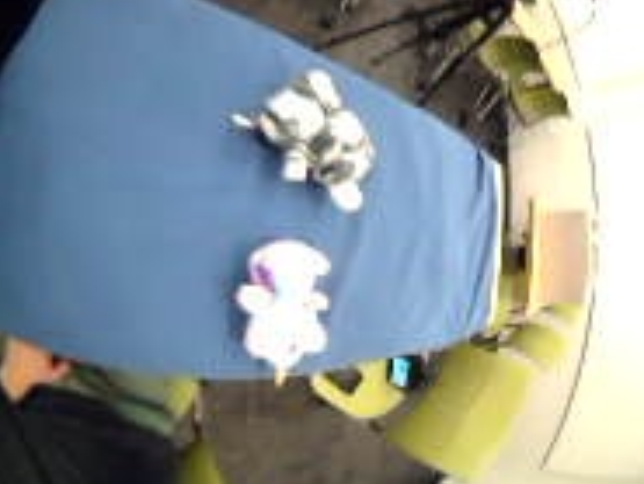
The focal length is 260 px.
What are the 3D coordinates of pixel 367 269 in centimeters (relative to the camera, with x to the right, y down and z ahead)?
(7.0, 4.4, 40.8)

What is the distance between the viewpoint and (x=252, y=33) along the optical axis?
280 millimetres

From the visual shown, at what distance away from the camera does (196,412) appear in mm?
630

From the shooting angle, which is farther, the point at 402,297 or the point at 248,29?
the point at 402,297

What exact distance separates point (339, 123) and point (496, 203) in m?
0.581

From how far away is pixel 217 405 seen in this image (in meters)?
1.044

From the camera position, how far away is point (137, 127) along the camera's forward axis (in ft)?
0.748

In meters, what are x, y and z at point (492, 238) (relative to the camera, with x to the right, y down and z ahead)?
(0.459, 0.002, 0.629)

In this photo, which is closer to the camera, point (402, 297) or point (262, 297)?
point (262, 297)

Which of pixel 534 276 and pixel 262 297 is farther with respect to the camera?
pixel 534 276

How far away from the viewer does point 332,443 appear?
136.8 cm

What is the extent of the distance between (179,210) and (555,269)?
1.296 meters

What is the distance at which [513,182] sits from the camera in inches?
95.58

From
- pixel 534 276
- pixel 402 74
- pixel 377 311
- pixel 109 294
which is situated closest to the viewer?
pixel 109 294

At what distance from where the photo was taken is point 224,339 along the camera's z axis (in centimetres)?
29.7

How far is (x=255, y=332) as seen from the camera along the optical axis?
26.6 centimetres

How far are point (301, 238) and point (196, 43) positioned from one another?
0.283m

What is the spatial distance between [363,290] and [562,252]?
1.028m

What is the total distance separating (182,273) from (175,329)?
0.064 meters

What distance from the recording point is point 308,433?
1284 mm

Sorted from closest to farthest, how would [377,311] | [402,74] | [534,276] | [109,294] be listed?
[109,294]
[377,311]
[534,276]
[402,74]

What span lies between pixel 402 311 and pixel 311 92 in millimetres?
385

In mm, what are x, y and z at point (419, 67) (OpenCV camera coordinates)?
(688, -1225, 1529)
